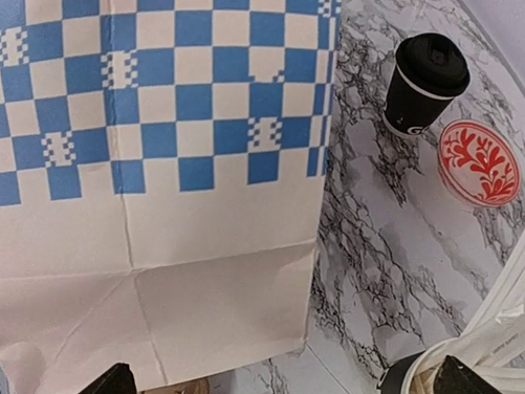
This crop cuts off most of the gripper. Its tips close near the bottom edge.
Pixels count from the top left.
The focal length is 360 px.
The straight-line distance between the gripper tips and the red-patterned bowl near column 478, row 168 is 16.5 in.
